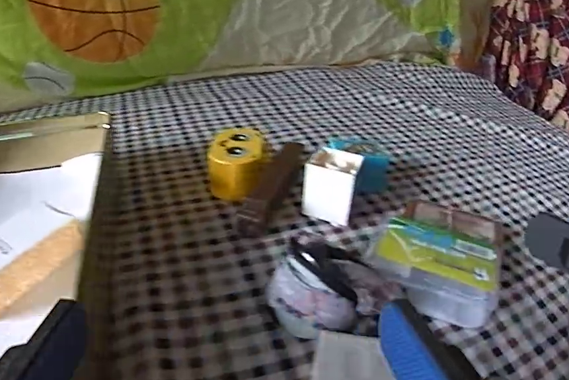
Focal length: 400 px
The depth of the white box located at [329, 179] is 246 mm.
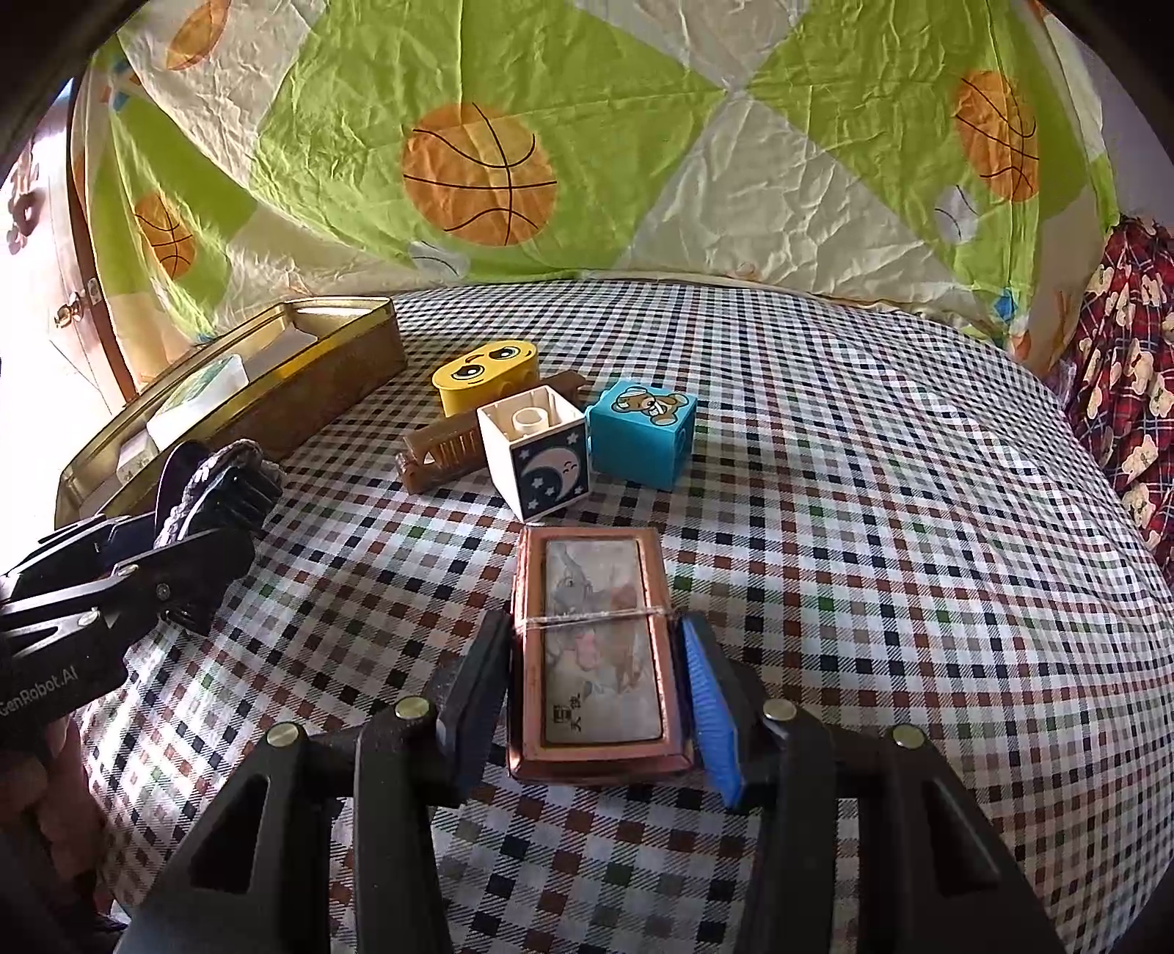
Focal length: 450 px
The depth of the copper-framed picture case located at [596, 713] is 95 mm.
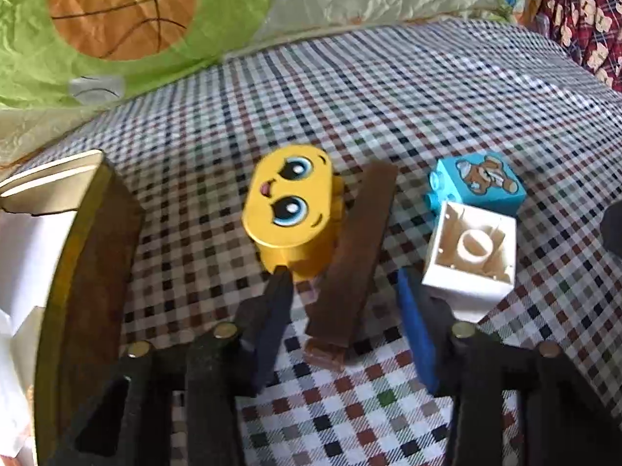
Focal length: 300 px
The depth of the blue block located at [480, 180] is 132 mm.
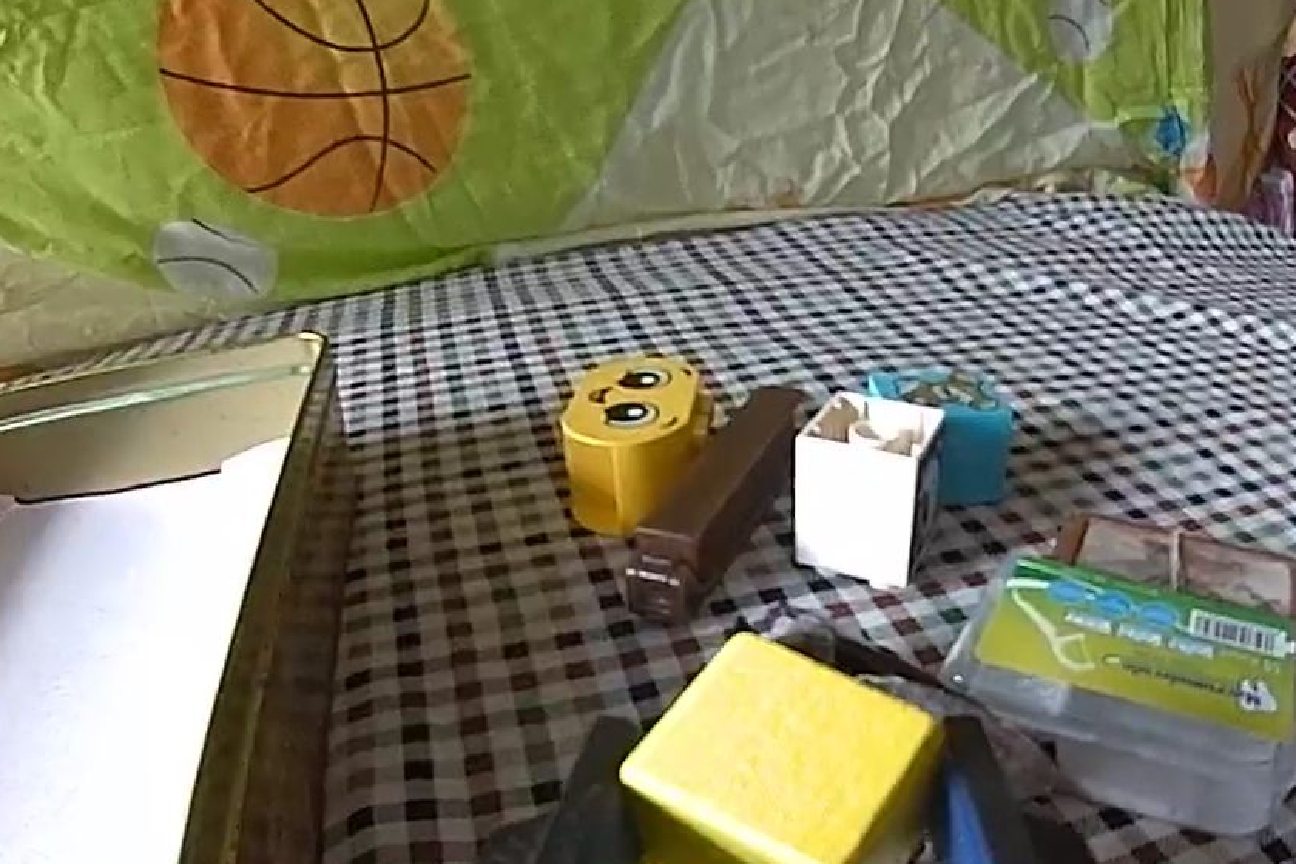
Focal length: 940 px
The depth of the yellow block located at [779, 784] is 99 mm.
